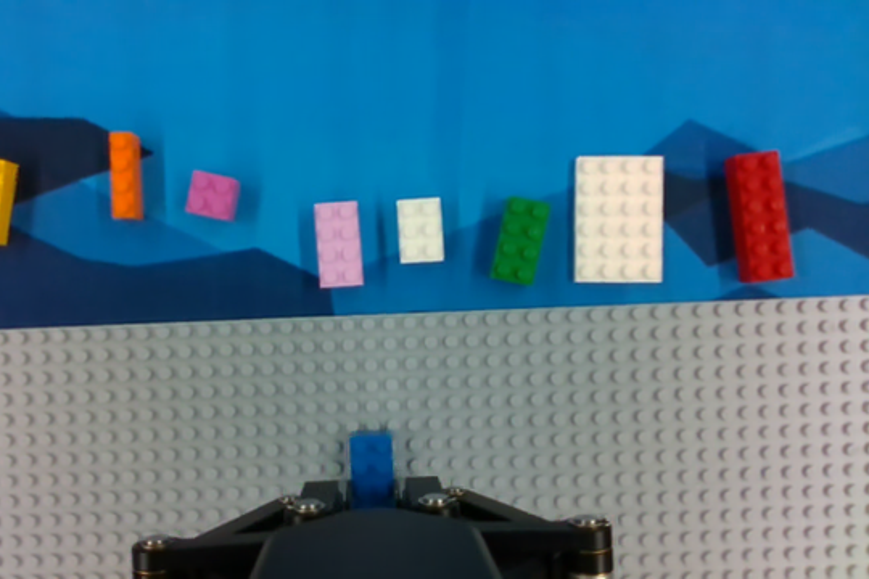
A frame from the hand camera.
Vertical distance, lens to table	0.286 m
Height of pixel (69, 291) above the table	0.000 m
